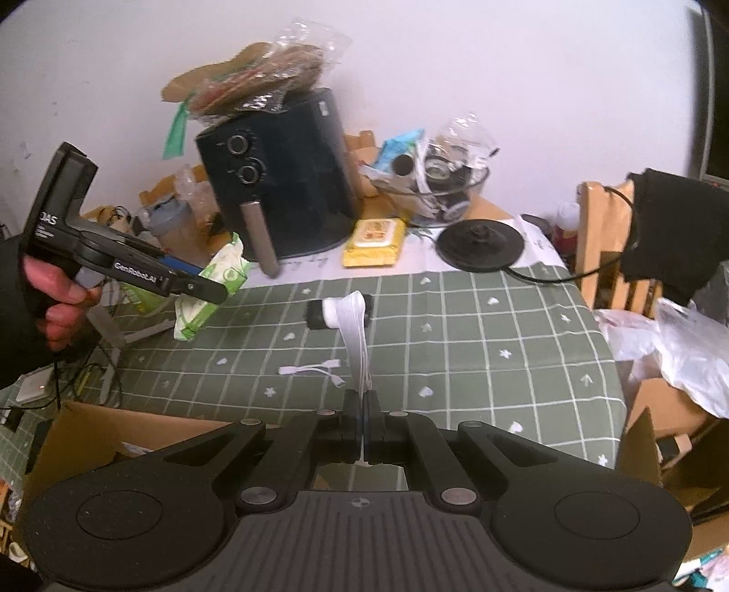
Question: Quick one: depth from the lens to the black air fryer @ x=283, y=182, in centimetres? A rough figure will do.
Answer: 52 cm

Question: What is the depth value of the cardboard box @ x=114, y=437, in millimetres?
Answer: 256 mm

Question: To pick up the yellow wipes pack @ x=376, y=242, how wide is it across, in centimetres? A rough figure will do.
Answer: 9 cm

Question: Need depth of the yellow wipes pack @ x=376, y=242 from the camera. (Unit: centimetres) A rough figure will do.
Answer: 56 cm

